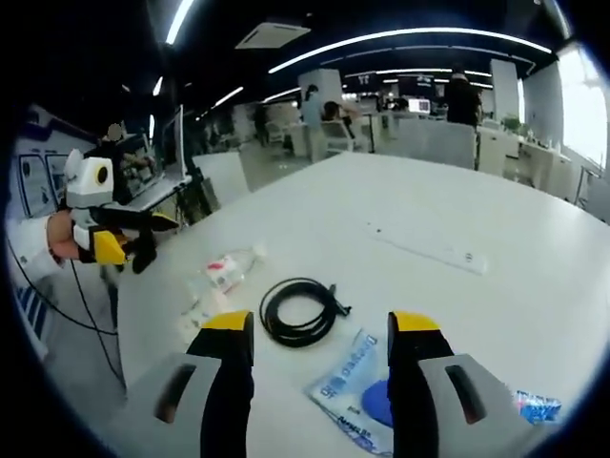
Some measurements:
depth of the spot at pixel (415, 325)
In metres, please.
0.080
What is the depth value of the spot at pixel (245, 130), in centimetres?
473.9
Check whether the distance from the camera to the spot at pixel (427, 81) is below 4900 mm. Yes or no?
Yes.
